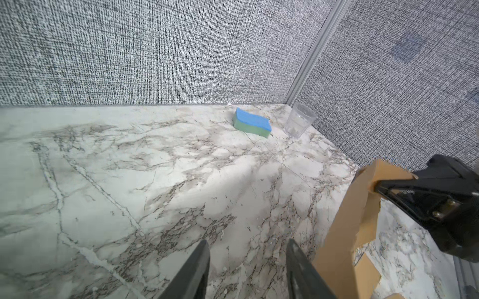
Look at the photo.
How far do I need to slide sideways to line up with the green underside at (252, 125)?
Answer: 23 mm to the right.
From the tips of the fingers, how far forward along the approach axis is the green underside at (252, 125)?
Answer: 397 mm.
